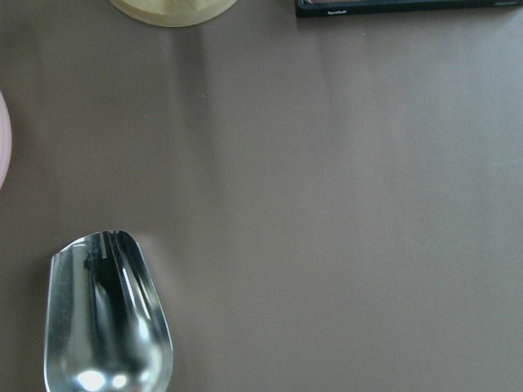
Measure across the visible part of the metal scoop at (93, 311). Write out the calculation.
Actual size: about 8.8 cm
Edge pixels: (46, 311), (163, 311)
Size in the image = 163 - 46 = 117 px
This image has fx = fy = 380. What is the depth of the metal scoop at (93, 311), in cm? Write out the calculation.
Distance from the camera = focal length * actual size / size in the image = 380 * 8.8 / 117 = 28.6 cm
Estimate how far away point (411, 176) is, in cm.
32.7
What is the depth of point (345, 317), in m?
0.327
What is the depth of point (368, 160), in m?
0.325
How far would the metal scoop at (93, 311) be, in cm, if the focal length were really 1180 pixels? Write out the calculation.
Distance from the camera = focal length * actual size / size in the image = 1180 * 8.8 / 117 = 88.8 cm
